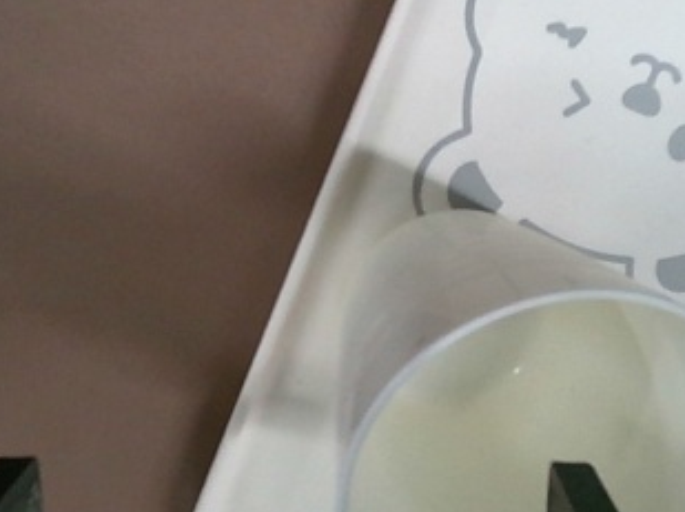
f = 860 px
Give the depth of the surface at (466, 196) relative to the camera. I need it in m.
0.215 metres.
The surface at (566, 411) is how far from the camera? I need it in m.
0.220 metres.
If you measured from the camera, would the surface at (284, 470) or the surface at (96, 58) be closer?
The surface at (96, 58).
Tell me how far into the scene the surface at (588, 185) sits, measured from the camera. I need it in m.
0.218 metres.
Report the depth value at the surface at (641, 369). I need it in m.
0.200 metres.
How much distance separates the camera from the surface at (41, 83)? I need it in m.
0.197 metres.
